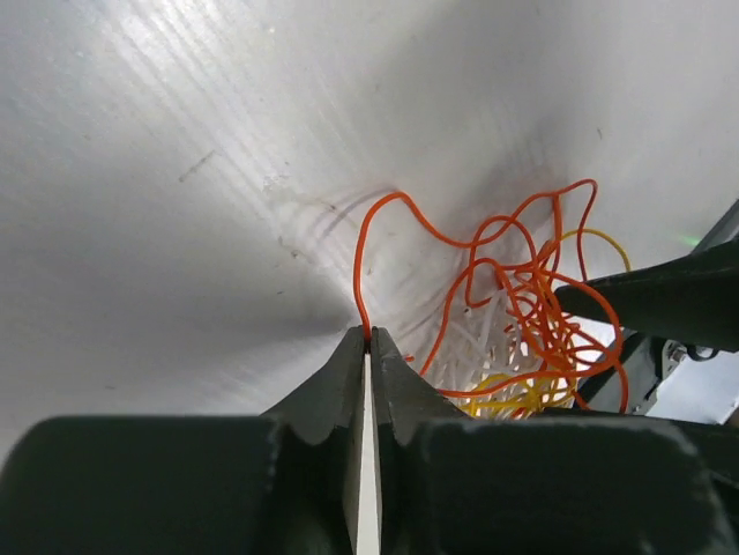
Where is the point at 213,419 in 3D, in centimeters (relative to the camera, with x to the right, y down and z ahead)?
(-1.2, 1.0, 3.4)

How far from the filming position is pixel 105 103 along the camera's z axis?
0.284ft

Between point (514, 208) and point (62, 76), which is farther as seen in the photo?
point (514, 208)

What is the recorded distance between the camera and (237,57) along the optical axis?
0.316ft

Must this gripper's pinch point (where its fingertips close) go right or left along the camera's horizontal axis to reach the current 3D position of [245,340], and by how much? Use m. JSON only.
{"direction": "left", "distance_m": 0.035}

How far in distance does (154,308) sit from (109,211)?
0.026 metres

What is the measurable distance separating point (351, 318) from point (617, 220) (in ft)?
0.521

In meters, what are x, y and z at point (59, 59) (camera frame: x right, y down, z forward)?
(-0.056, -0.040, 0.080)

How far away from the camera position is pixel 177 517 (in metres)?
0.029

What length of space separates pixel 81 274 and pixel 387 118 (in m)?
0.085

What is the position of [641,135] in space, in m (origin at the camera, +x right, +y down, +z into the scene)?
(0.123, -0.068, 0.206)

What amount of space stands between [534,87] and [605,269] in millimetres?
134

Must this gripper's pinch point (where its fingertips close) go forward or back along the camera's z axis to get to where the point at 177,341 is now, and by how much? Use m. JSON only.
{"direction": "back", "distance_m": 0.031}

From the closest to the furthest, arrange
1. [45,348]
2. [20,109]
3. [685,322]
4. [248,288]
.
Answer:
[20,109], [45,348], [248,288], [685,322]

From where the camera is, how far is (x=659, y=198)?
24.6 cm

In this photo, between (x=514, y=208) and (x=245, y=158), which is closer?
(x=245, y=158)

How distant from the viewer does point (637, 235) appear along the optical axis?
25.1 centimetres

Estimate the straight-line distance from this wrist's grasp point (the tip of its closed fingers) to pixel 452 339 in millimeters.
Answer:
55

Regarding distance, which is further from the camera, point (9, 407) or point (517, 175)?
point (517, 175)

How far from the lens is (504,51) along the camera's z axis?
137mm

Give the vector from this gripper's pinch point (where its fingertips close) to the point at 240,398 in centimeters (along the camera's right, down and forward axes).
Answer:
(-3.9, 1.8, -1.0)

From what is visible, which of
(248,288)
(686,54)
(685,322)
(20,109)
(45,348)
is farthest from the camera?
(686,54)

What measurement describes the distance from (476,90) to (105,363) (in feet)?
0.420

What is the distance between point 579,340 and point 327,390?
0.215 meters

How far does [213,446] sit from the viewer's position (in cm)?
3.2

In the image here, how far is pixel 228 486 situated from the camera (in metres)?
0.031

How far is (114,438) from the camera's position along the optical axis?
0.108 ft
